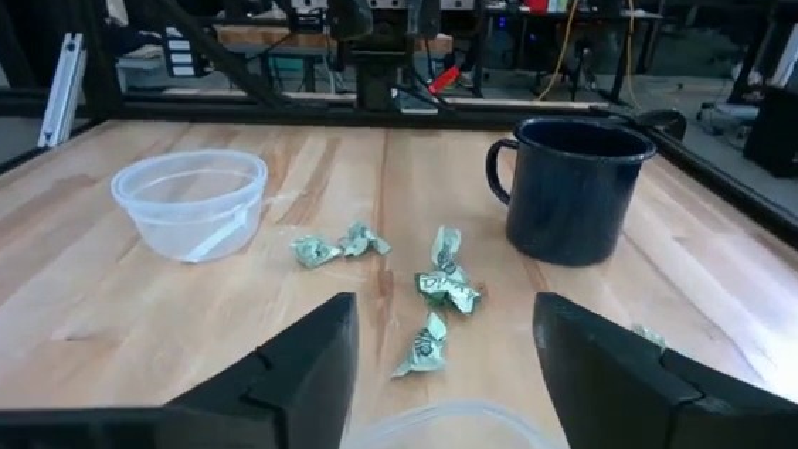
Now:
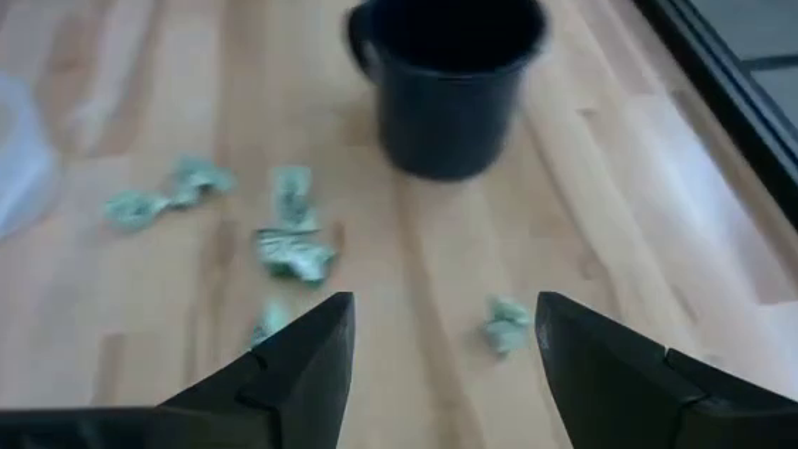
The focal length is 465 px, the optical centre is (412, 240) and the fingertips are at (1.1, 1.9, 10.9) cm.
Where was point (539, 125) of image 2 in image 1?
[640, 243]
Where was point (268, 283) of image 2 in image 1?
[427, 309]
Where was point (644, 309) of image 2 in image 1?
[775, 367]
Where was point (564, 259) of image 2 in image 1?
[687, 324]
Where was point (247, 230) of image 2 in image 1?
[404, 277]
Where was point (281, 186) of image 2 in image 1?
[437, 244]
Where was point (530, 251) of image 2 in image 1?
[654, 316]
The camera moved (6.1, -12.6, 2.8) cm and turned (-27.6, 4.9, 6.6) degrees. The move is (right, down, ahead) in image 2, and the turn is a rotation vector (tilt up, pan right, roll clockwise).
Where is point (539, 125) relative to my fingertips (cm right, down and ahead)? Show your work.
Same point in image 1: (640, 243)
Lens distortion: small
Corrected for the turn = (640, 243) rotated by (27.6, -4.9, -6.6) degrees = (604, -22)
Disparity in y = -22 − 125 = -147 px
Pixels from centre = -22 − 240 = -262 px
Depth = (focal length × move down − pixels from centre × move ahead) / disparity = (465 × (-12.6) − (-262) × 2.8) / (-147) = (-5859 − (-733.6)) / (-147) = -5125.4 / (-147) = 34.9 cm
Right of the camera = (x − centre x) × depth / focal length = (539 − 412) × 34.9 / 465 = 9.5 cm
Down from the camera = (y − centre y) × depth / focal length = (125 − 240) × 34.9 / 465 = -8.6 cm
Offset = (right, down, depth) − fingertips = (9.5, -8.6, 34.9) − (1.1, 1.9, 10.9) = (8.4, -10.5, 24.0) cm
Between the fingers? no
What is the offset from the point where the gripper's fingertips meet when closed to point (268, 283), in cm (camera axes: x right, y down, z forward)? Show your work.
Same point in image 1: (427, 309)
Lens distortion: small
Corrected for the turn = (427, 309) rotated by (27.6, -4.9, -6.6) degrees = (381, 79)
Disparity in y = 79 − 283 = -204 px
Pixels from centre = 79 − 240 = -161 px
Depth = (focal length × move down − pixels from centre × move ahead) / disparity = (465 × (-12.6) − (-161) × 2.8) / (-204) = (-5859 − (-450.8)) / (-204) = -5408.2 / (-204) = 26.5 cm
Right of the camera = (x − centre x) × depth / focal length = (268 − 412) × 26.5 / 465 = -8.2 cm
Down from the camera = (y − centre y) × depth / focal length = (283 − 240) × 26.5 / 465 = 2.5 cm
Offset = (right, down, depth) − fingertips = (-8.2, 2.5, 26.5) − (1.1, 1.9, 10.9) = (-9.3, 0.6, 15.6) cm
Between the fingers? no
